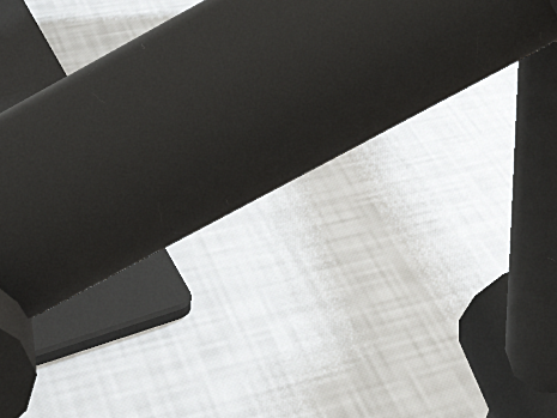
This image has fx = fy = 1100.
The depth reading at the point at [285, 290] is 62.0 cm.
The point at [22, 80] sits 71.0 cm from the camera.
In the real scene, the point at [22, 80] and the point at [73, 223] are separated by 46.8 cm, point to point.
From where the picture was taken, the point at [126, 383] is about 56.6 cm away.
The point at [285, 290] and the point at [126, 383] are 10.8 cm apart.
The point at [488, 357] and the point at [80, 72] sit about 22.4 cm from each other.
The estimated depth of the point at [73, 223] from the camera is 26.5 cm.
